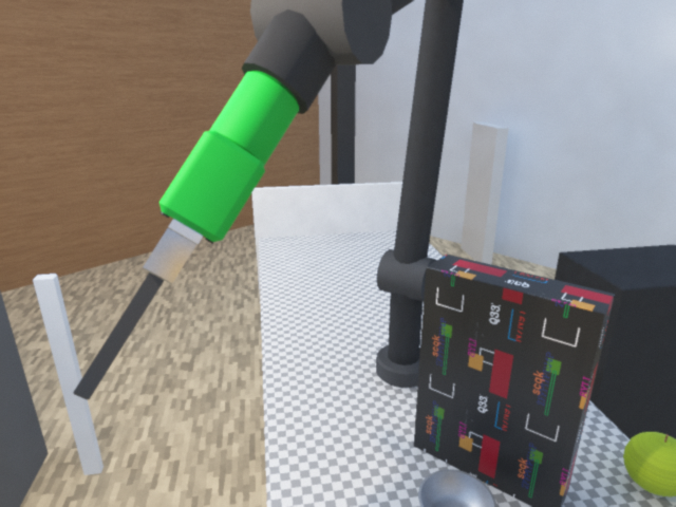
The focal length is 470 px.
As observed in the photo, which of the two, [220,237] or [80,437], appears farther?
[80,437]

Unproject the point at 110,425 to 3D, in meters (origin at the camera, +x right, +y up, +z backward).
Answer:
(-0.962, -0.725, -1.981)

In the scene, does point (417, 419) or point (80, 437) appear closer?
point (417, 419)

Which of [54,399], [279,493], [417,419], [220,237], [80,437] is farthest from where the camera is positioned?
[54,399]

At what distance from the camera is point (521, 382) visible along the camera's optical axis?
0.544 metres

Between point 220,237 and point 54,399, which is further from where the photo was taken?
point 54,399

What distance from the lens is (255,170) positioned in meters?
0.309

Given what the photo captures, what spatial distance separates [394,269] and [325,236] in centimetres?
81.2

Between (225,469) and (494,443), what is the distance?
4.722 ft

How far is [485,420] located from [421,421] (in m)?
0.098

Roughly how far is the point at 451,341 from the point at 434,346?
2.7 cm

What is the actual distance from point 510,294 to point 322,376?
0.423 meters

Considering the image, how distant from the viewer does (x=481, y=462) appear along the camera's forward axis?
613 mm

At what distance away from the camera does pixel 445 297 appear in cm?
57.3

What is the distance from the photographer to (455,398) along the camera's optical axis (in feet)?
1.996

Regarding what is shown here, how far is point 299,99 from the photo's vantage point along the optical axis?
337 mm

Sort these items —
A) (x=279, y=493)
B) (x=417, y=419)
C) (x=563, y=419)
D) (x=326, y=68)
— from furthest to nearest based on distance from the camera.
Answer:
(x=417, y=419)
(x=279, y=493)
(x=563, y=419)
(x=326, y=68)

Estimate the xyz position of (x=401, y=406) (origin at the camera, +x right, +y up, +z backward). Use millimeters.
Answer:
(104, -248, -763)

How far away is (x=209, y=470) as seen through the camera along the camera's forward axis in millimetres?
1754

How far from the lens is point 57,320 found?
150.2 centimetres

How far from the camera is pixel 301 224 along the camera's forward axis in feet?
5.038

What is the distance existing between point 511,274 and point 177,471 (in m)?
1.641

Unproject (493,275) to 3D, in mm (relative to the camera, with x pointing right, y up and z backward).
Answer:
(184, -26, -554)
